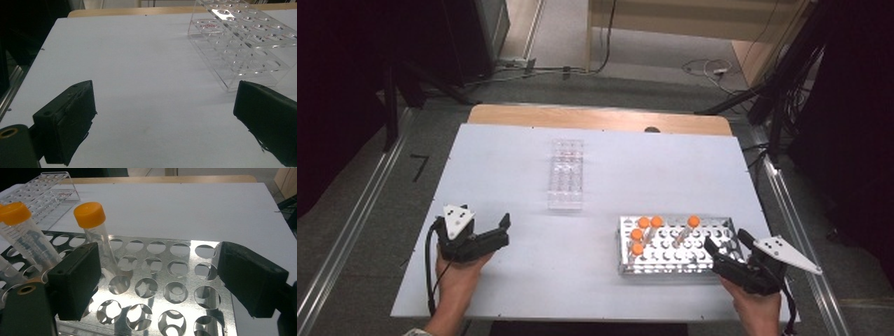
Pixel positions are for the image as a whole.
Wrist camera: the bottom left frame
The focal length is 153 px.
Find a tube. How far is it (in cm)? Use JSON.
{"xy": [89, 213], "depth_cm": 10.8}
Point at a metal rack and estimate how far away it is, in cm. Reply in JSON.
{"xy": [157, 286], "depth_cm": 12.2}
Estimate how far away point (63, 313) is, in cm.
7.0
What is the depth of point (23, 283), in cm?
14.2
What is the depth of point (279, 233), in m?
0.24
